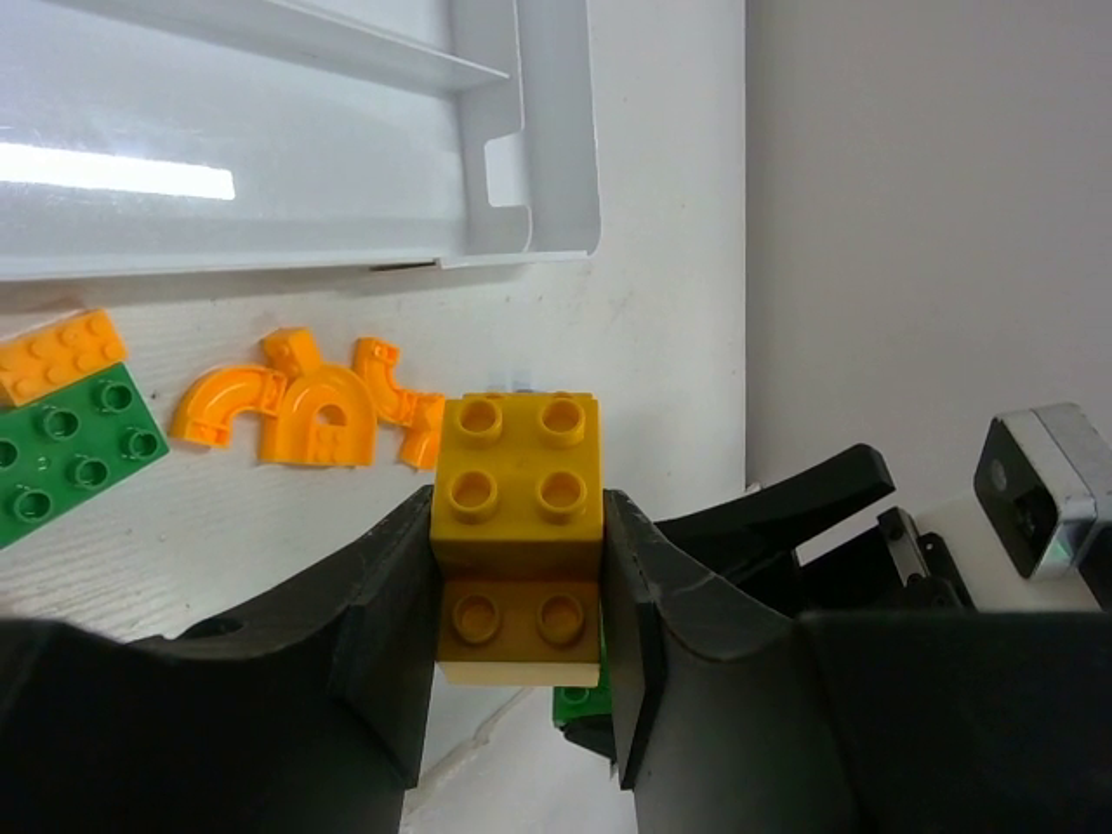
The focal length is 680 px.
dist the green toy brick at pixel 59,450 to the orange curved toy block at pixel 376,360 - 122 millimeters.
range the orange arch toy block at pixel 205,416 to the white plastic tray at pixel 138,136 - 88 millimeters.
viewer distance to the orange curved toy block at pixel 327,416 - 273 millimeters.
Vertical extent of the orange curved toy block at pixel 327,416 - 15 millimeters.
